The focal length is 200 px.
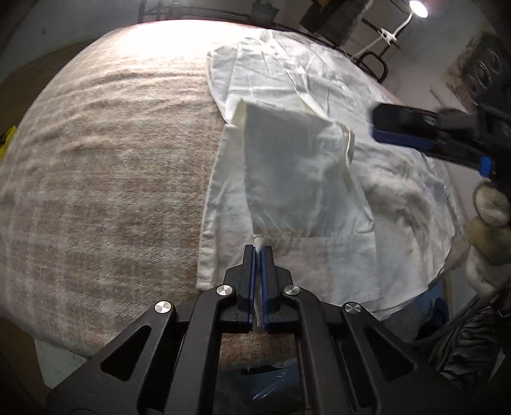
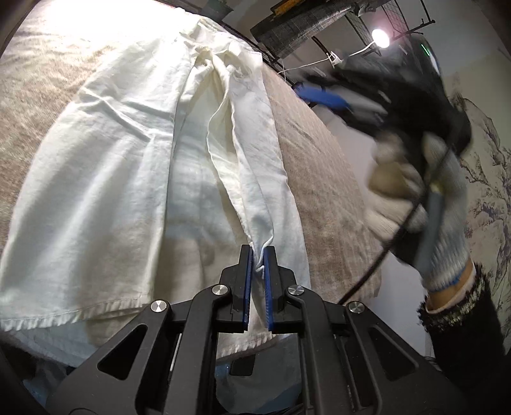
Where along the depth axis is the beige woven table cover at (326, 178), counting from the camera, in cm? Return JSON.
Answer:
{"value_cm": 38}
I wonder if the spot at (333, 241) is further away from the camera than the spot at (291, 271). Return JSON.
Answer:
{"value": true}
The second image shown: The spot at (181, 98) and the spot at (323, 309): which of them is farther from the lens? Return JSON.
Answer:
{"value": "spot at (181, 98)"}
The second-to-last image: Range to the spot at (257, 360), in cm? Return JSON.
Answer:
{"value_cm": 10}
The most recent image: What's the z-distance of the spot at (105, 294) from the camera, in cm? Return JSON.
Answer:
{"value_cm": 7}
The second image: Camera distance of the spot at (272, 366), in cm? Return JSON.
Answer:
{"value_cm": 47}
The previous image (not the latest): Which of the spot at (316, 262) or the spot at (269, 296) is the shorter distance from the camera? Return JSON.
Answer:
{"value": "spot at (269, 296)"}
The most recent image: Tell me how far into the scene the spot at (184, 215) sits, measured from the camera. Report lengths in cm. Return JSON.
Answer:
{"value_cm": 13}
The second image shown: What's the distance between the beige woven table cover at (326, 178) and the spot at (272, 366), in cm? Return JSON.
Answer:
{"value_cm": 59}
